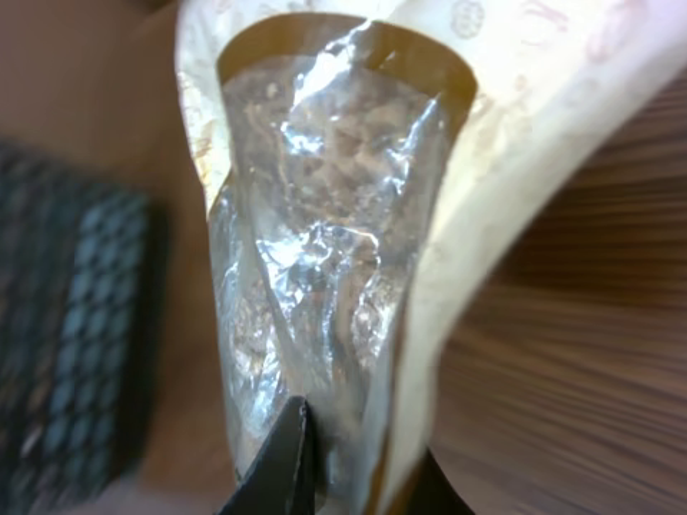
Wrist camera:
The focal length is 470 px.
- The spot at pixel (659, 106) — depth in centimeters? A rough figure will do. Spell it out.
- twenty-three centimetres
- Distance from the spot at pixel (128, 59) to the spot at pixel (155, 42) in centimeters? A rough figure will do. Spell it out.
- ten centimetres
- Find the depth of the spot at pixel (188, 368). Give it in centimeters. A rough figure will do. Spell it out.
- forty-nine centimetres
- Can you tell if the spot at pixel (161, 488) is more than 90 centimetres away from the camera? Write 1 for yes and 0 for no.
- 0
- The spot at pixel (536, 477) — depth in centimeters? A rough figure will do. Spell it out.
- twenty-four centimetres
- What's the camera's distance to the spot at pixel (128, 59) in centimeters? A rough figure will do. Spell it out.
- seventy-eight centimetres
- Guess how far the spot at pixel (105, 119) is from the lens. Give it in centimeters. A rough figure will do. Spell it out.
- eighty-one centimetres
- Distance, the spot at pixel (536, 477) to the spot at pixel (659, 106) in centimeters? A rough figure will do. Spell it out.
- twenty centimetres
